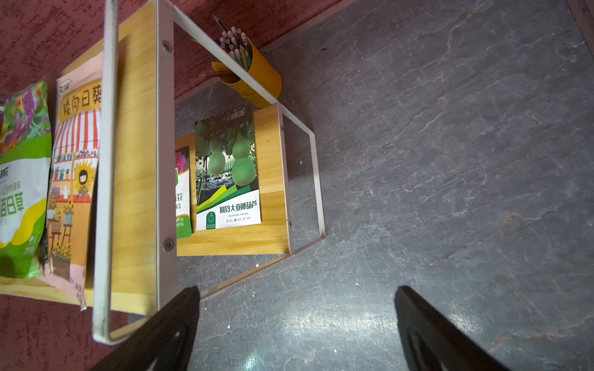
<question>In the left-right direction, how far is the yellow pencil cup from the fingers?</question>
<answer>6.6 centimetres to the left</answer>
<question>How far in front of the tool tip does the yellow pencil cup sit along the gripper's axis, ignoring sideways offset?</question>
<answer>around 41.2 centimetres</answer>
